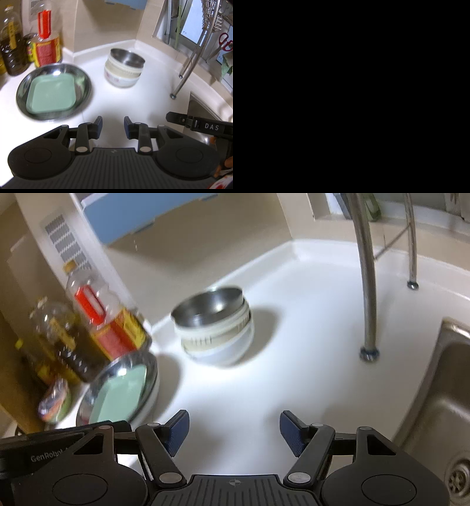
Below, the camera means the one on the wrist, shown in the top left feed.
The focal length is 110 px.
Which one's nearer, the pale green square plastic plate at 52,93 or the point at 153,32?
Depth-wise, of the pale green square plastic plate at 52,93 and the point at 153,32, the nearer is the pale green square plastic plate at 52,93.
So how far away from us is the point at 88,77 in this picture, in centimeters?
The point at 88,77 has a depth from the camera of 29.7 cm.
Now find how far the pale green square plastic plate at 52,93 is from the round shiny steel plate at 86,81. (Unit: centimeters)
The real-world distance between the round shiny steel plate at 86,81 and the pale green square plastic plate at 52,93 is approximately 10.6 cm.
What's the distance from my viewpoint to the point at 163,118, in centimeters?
The distance from the camera to the point at 163,118 is 31.4 cm.
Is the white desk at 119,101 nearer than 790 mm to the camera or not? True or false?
true
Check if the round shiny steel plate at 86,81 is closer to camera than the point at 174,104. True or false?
true
